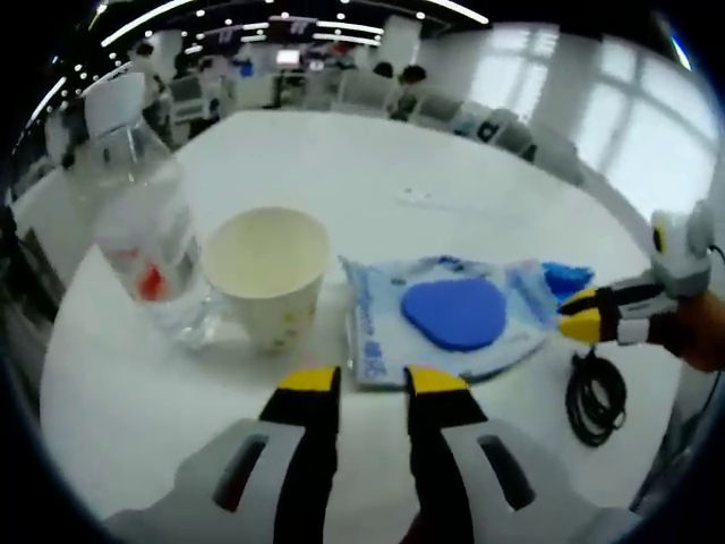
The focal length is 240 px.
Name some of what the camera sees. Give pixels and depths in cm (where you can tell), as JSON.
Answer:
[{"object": "paper cup", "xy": [269, 277]}, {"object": "white round table", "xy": [373, 159], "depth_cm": 44.2}]

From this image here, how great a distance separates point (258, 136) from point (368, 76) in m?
1.78

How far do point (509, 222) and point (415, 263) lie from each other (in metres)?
0.26

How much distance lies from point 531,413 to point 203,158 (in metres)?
0.62

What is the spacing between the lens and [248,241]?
0.13 meters

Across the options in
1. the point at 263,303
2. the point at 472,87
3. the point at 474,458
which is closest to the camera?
the point at 474,458

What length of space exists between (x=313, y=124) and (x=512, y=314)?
65.6 cm

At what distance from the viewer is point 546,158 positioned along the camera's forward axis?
48.00 inches

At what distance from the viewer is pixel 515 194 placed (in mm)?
510

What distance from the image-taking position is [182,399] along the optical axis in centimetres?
11.2

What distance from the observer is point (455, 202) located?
1.237ft

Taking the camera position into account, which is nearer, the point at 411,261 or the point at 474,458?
the point at 474,458

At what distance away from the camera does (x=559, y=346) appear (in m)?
0.20

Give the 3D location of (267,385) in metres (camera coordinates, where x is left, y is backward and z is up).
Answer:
(0.069, -0.139, -0.080)

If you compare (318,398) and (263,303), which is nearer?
(318,398)

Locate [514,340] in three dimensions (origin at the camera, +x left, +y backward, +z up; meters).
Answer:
(-0.135, -0.187, -0.067)

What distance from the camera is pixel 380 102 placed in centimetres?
180.3

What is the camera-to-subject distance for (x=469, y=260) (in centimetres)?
27.6
